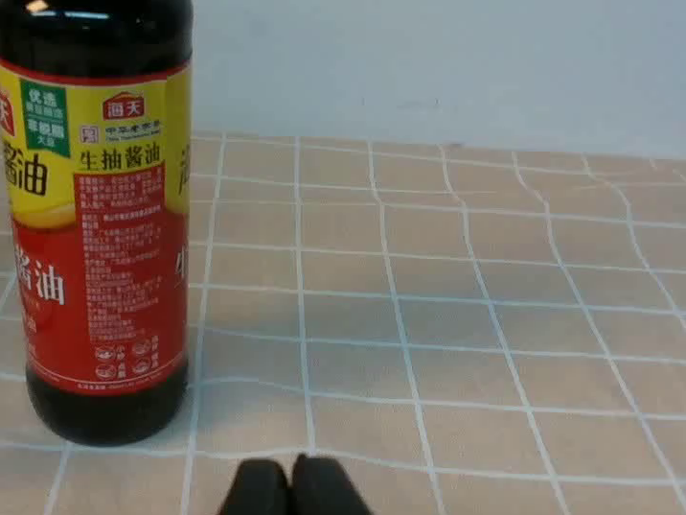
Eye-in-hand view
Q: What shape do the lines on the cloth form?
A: A grid of squares
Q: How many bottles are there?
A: Just one
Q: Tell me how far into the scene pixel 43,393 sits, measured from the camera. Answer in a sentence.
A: The camera is separated from pixel 43,393 by 0.346 m.
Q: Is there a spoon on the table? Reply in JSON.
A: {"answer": "no"}
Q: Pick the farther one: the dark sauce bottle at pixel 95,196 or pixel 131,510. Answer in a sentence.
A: Looking at the dark sauce bottle at pixel 95,196 and pixel 131,510, the one further back is pixel 131,510.
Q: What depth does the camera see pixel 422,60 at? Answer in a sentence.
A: The depth of pixel 422,60 is 0.615 m.
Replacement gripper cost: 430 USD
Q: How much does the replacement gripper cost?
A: The replacement gripper costs 430 USD.
